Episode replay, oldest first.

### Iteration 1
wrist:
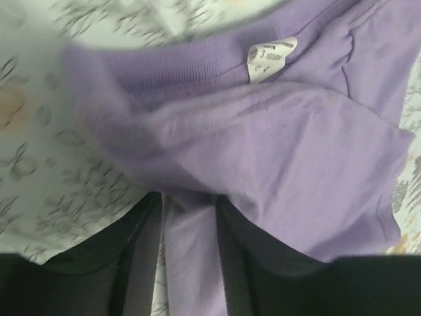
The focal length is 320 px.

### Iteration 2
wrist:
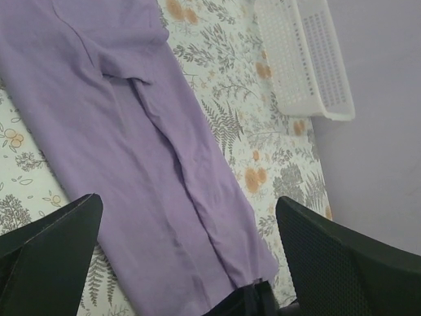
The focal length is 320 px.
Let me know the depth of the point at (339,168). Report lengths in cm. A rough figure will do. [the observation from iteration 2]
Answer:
89 centimetres
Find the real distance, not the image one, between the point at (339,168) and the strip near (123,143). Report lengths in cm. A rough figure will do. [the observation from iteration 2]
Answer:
69 centimetres
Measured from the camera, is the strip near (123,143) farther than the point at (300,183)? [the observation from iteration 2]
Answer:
no
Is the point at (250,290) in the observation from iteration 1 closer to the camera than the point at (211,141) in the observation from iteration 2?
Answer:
yes
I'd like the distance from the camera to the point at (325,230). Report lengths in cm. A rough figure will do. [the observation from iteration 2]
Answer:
10 centimetres
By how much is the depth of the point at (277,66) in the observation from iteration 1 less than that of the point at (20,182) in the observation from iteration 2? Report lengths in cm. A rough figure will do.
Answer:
10 centimetres
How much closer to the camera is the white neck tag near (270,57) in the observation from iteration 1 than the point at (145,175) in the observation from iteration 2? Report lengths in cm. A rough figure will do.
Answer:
22 centimetres
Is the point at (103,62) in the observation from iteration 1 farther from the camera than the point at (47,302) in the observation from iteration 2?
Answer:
yes
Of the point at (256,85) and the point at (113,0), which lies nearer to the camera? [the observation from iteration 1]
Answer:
the point at (113,0)
